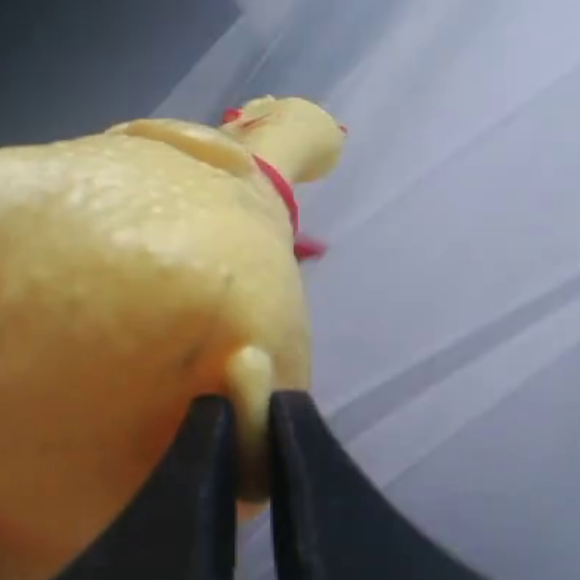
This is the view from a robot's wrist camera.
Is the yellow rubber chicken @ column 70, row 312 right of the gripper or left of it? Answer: Left.
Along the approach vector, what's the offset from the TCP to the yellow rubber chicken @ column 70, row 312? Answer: Something like 0.3 inches.
